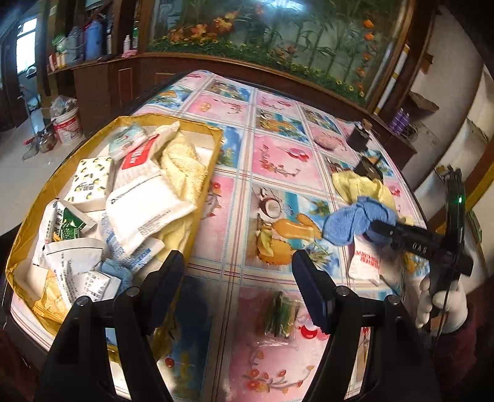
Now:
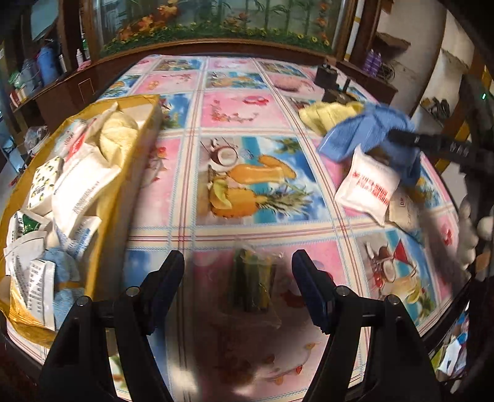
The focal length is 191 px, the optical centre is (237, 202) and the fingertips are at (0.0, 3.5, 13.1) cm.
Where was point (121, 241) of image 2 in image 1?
[185, 269]
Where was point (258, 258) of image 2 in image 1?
[288, 300]
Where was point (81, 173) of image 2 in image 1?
[147, 193]
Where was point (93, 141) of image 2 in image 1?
[155, 158]
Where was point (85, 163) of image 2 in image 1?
[154, 185]
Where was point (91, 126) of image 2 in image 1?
[154, 142]
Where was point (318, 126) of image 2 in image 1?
[346, 193]
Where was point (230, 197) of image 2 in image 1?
[272, 246]
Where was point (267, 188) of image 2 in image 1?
[300, 244]
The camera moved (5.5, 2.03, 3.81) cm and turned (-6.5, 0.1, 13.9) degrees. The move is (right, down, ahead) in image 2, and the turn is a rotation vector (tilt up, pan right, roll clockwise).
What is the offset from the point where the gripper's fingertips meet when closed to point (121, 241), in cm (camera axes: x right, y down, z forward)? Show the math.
Match in image 1: (185, 269)
Lens distortion: too large to triangulate
Estimated depth ≈ 12.7 cm
Right of the camera ≈ -9.1 cm
Down from the camera ≈ 3.0 cm
Offset = (right, down, depth) - fingertips = (-9.1, 3.0, 12.7) - (0.0, 3.5, 13.1) = (-9.1, -0.5, -0.4) cm
Is that point where the fingertips would close? no
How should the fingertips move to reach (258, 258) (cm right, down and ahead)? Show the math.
Match in image 1: (288, 300)
Lens distortion: too large to triangulate
Estimated depth ≈ 14.2 cm
Right of the camera = (x - centre x) * depth / focal length = (258 - 237) * 14.2 / 191 = 1.6 cm
Down from the camera = (y - centre y) * depth / focal length = (258 - 202) * 14.2 / 191 = 4.2 cm
Offset = (right, down, depth) - fingertips = (1.6, 4.2, 14.2) - (0.0, 3.5, 13.1) = (1.6, 0.7, 1.1) cm
Is that point where the fingertips would close? maybe
